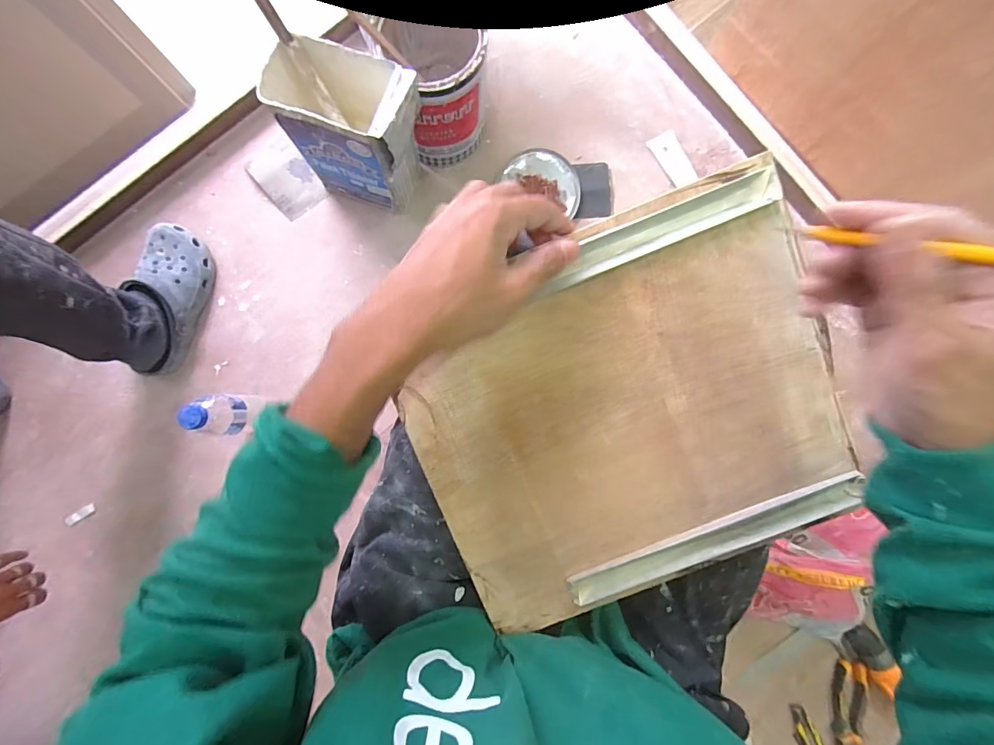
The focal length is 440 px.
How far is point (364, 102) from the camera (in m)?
0.598
